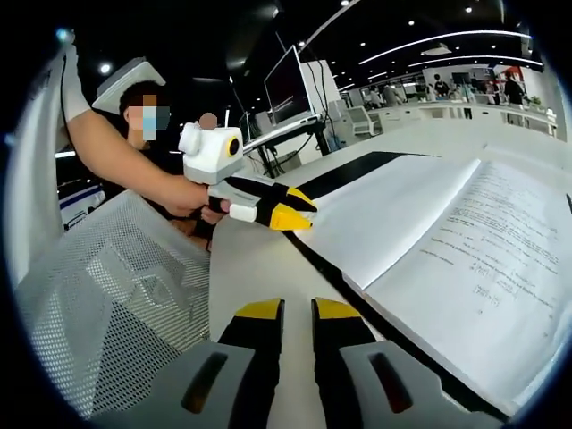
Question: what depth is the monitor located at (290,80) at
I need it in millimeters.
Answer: 492 millimeters

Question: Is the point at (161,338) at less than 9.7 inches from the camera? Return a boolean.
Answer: true

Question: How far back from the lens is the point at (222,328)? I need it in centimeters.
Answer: 13.6 centimeters

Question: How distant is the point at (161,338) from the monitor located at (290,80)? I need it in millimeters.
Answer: 678 millimeters

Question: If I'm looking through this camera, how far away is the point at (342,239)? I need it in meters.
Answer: 0.177 meters

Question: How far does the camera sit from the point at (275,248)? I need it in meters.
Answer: 0.220 meters

